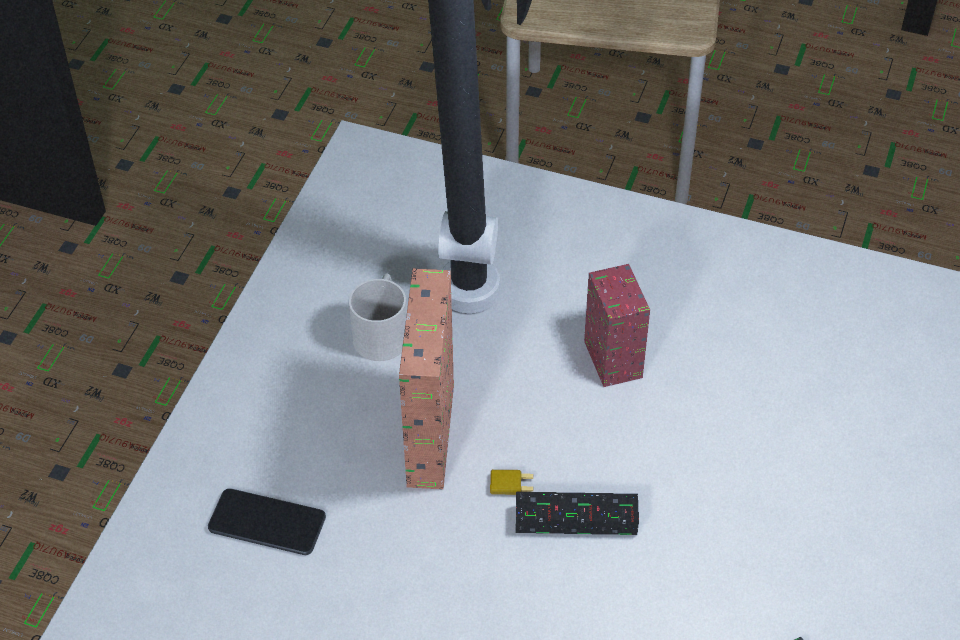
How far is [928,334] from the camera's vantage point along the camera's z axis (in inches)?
104.42

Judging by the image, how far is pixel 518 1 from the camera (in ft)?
8.73

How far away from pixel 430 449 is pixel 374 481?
0.431 feet

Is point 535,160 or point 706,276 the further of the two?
point 535,160

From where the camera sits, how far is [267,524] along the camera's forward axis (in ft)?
7.96

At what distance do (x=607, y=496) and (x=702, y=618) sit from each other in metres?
0.22

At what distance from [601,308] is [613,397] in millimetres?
160

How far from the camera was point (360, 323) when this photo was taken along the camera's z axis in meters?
2.57

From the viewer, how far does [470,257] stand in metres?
2.60

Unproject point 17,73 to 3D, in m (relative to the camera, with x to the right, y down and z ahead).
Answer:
(-0.932, -0.497, 3.427)

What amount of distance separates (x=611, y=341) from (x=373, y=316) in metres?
0.40

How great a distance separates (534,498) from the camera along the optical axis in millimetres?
2416

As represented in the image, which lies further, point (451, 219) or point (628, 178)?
point (628, 178)

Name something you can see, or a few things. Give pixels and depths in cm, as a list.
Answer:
- phone [267,521]: 242.9 cm

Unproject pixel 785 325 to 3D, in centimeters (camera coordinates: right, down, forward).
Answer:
(47.9, 0.9, 266.5)

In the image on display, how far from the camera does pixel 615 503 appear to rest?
241.0 cm

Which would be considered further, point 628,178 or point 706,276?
point 628,178

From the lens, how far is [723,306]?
8.829 ft
